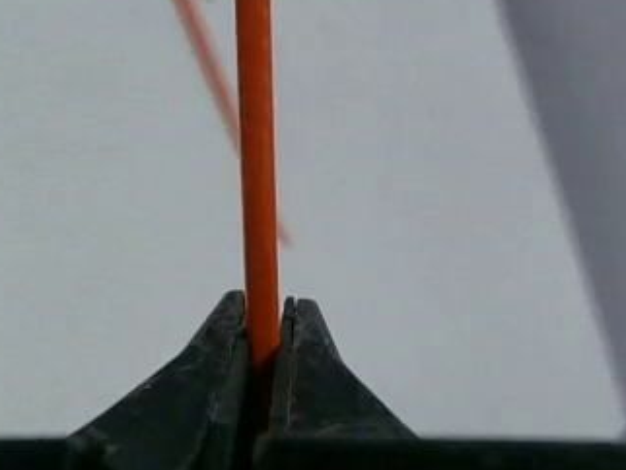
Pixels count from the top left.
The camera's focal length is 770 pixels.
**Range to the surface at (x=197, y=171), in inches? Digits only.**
17.1

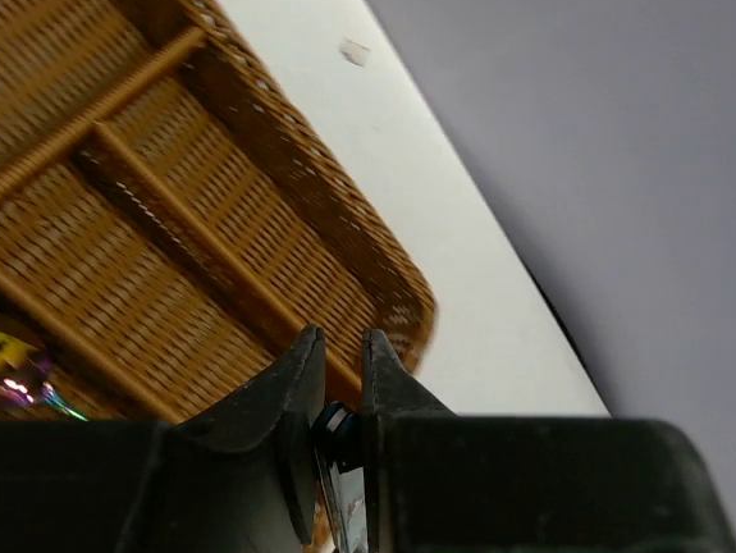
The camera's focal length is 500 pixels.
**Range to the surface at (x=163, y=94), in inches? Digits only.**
12.7

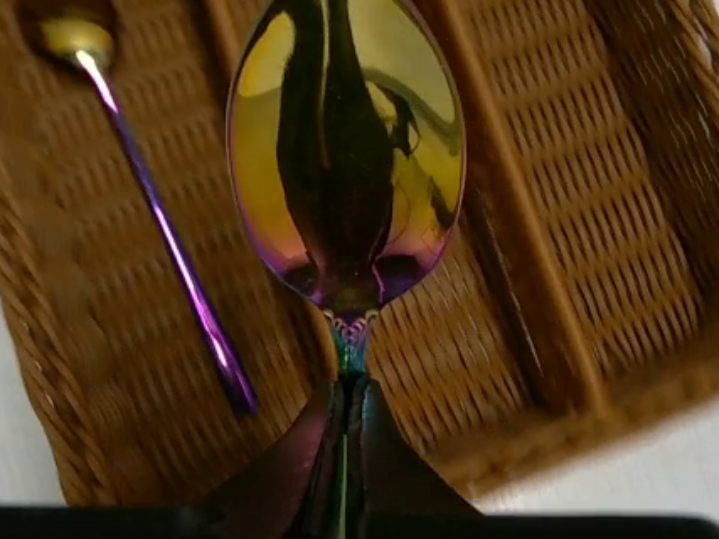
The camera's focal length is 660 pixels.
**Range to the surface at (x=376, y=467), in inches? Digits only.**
3.6

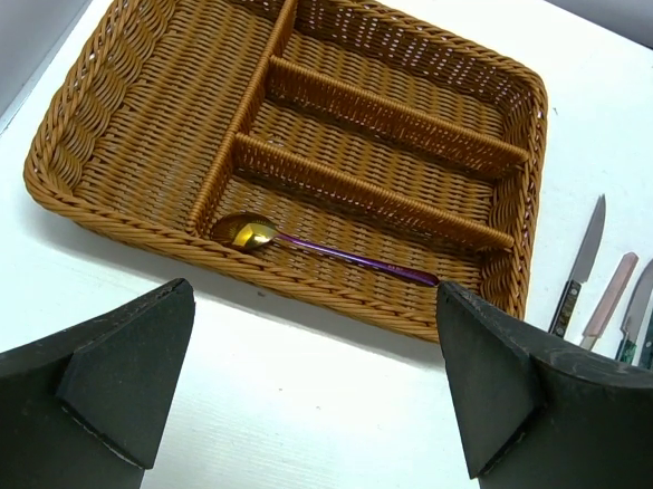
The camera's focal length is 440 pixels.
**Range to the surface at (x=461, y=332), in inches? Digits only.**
4.7

